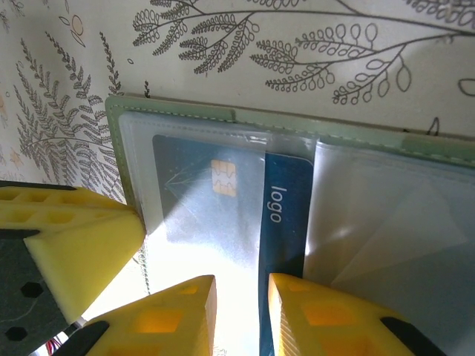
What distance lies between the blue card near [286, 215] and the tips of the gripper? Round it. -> Close to 1 inch.
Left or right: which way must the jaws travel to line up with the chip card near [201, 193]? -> Left, I think.
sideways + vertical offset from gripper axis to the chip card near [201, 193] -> Go 0.6 inches left and 1.0 inches up.
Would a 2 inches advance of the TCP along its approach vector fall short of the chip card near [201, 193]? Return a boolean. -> false
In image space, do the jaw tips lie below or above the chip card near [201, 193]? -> The jaw tips appear below the chip card near [201, 193] in the image.
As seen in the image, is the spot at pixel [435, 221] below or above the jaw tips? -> The spot at pixel [435, 221] appears above the jaw tips in the image.
